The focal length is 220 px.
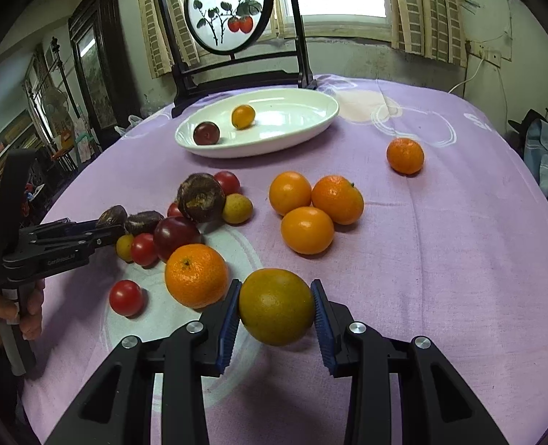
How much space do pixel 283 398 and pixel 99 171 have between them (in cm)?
50.7

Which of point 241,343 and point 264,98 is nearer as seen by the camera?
point 241,343

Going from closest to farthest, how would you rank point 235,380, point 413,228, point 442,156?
point 235,380
point 413,228
point 442,156

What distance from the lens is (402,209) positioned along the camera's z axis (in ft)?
0.59

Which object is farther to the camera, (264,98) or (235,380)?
(264,98)

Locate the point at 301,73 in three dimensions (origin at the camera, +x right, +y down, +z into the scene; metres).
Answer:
(0.055, -0.310, 0.387)

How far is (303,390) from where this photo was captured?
3.95 inches

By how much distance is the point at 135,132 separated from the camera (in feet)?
1.51

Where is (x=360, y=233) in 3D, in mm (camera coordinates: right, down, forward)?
(70, 9, 171)

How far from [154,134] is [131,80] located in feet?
4.38

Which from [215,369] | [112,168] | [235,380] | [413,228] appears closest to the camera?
[215,369]

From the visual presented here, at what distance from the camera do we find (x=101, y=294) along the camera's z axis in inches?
6.47

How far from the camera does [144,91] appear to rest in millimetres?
1234

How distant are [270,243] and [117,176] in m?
0.33

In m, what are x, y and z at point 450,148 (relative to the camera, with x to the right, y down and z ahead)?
(0.246, -0.107, 0.227)

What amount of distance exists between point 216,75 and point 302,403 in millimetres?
1393

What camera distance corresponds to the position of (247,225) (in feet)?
0.64

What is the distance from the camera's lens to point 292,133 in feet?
0.76

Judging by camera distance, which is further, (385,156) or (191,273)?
(385,156)

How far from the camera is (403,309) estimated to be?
0.12 m

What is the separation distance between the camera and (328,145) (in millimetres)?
269

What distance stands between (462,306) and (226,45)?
620 mm

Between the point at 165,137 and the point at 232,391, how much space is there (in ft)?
1.45
